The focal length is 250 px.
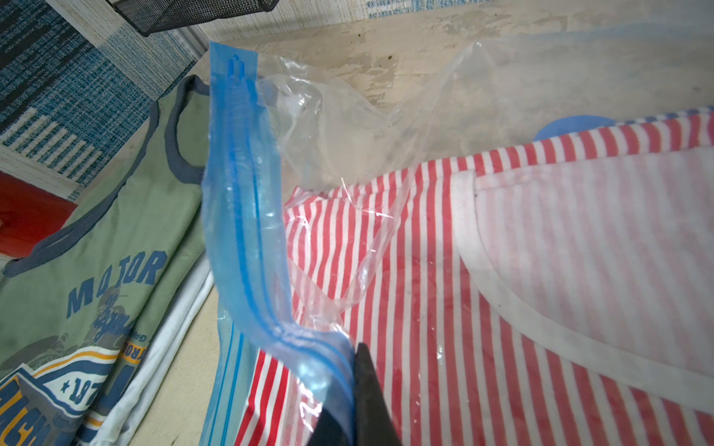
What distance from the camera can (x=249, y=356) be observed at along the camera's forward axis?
176mm

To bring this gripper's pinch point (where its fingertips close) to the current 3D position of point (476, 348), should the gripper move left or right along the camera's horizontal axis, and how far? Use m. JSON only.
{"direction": "right", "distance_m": 0.063}

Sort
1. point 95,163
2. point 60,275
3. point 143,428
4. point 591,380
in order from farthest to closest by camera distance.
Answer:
point 95,163
point 60,275
point 143,428
point 591,380

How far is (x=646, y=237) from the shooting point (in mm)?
112

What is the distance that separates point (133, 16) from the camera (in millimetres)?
388

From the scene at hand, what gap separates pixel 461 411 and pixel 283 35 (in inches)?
21.07

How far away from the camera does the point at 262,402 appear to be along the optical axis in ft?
0.518

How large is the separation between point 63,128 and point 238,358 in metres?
0.570

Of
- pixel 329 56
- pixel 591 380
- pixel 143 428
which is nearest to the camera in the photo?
pixel 591 380

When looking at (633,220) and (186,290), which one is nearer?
(633,220)

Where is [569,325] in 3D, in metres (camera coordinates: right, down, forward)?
(0.100, 0.045, 0.115)

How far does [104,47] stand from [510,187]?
2.301ft

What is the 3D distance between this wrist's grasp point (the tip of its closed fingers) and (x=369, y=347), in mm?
57

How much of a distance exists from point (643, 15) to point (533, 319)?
0.269m

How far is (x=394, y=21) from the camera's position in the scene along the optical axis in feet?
1.113

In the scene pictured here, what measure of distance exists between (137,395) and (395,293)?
21.2 centimetres

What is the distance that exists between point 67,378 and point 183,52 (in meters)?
0.633

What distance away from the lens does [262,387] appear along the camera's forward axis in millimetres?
162

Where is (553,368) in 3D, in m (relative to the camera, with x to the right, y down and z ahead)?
(0.092, 0.063, 0.114)

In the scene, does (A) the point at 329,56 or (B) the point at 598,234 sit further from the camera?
(A) the point at 329,56

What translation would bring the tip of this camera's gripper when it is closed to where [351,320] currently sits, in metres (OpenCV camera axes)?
(-0.001, 0.008, 0.063)

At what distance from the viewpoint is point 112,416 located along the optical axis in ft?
0.594

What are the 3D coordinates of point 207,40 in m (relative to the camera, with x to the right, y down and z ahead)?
(-0.328, -0.380, 0.564)

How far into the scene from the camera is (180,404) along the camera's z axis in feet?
0.620

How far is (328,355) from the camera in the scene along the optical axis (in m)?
0.083

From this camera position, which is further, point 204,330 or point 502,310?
point 204,330

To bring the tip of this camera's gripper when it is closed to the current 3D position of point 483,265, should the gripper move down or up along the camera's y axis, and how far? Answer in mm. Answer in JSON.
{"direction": "up", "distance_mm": 28}
